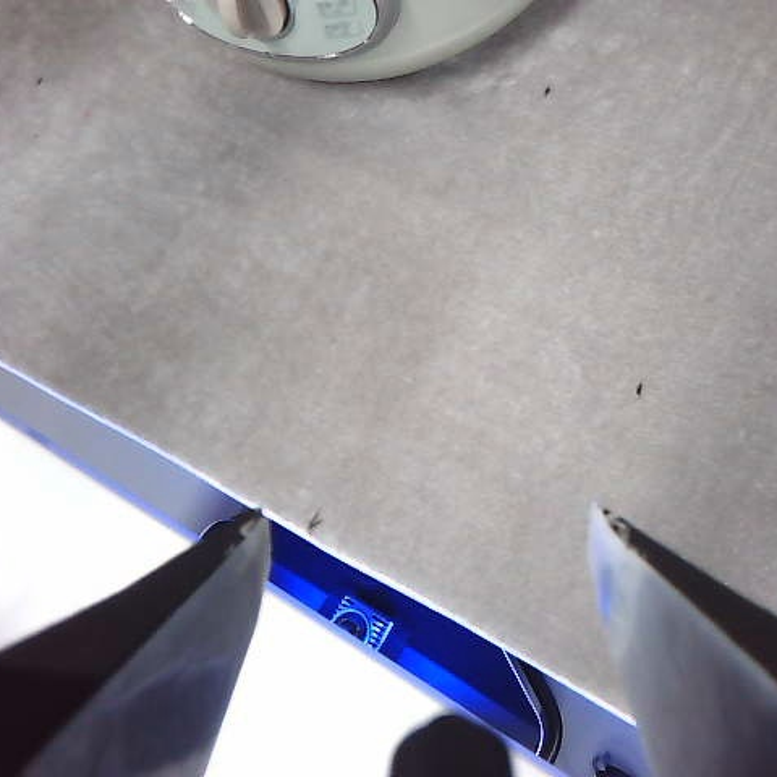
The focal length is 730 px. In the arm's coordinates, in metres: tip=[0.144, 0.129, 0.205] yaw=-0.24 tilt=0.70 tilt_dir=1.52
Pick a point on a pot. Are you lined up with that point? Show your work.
Pot: pixel (445, 39)
Where the gripper would land if it went straight down: (505, 582)
Error right in the picture ≈ -0.023 m
Error up in the picture ≈ 0.252 m
Picture right, in the arm's axes = (cos(yaw), sin(yaw)) = (cos(-0.24), sin(-0.24)) = (0.971, -0.238)
Picture up, in the arm's axes = (-sin(yaw), cos(yaw)) = (0.238, 0.971)
Move = error right × picture right + error up × picture up = -0.023 × (0.971, -0.238) + 0.252 × (0.238, 0.971) = (0.038, 0.250) m
New position = tip + move = (0.144, 0.129) + (0.038, 0.250) = (0.182, 0.379) m
Distance to move = √(0.038² + 0.250²) = 0.253 m
Lined up (within 0.02 m)? 0.253 ≥ 0.02, so no
